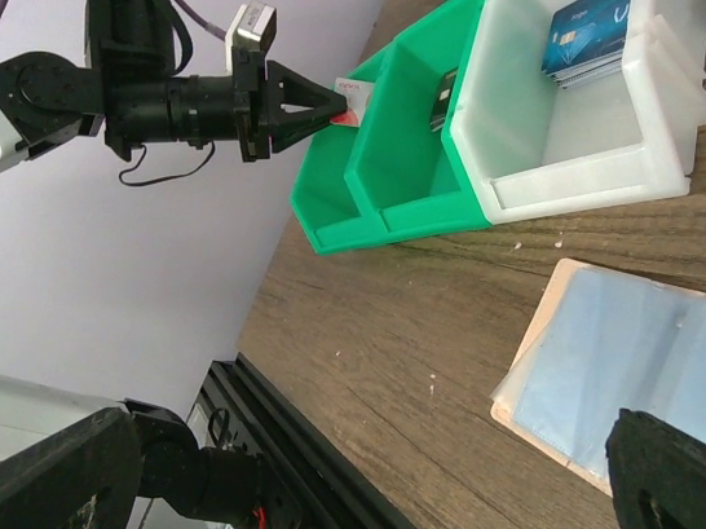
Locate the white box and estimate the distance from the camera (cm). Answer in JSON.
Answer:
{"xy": [576, 175], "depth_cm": 26.7}

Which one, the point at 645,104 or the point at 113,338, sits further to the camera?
the point at 113,338

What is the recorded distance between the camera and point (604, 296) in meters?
0.263

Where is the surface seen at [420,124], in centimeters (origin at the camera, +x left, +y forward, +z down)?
(-6.1, 44.6, -12.4)

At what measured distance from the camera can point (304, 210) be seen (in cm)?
51.6

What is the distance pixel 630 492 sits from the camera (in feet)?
0.285

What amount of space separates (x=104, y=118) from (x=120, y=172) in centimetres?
29.6

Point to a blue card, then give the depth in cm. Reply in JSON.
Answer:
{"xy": [588, 26], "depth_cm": 32.3}

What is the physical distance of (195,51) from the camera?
2.338 feet

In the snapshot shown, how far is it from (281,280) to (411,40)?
352 millimetres

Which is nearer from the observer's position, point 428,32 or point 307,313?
point 428,32

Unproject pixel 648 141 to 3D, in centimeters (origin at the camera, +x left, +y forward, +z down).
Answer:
(-13.7, 22.9, -5.7)

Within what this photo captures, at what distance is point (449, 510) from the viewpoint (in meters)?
0.307

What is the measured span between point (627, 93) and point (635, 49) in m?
0.104

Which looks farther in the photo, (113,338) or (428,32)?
(113,338)

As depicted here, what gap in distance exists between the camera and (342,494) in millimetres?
399

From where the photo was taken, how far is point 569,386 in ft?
0.856

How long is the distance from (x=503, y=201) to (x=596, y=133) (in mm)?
79

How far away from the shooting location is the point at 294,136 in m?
0.464
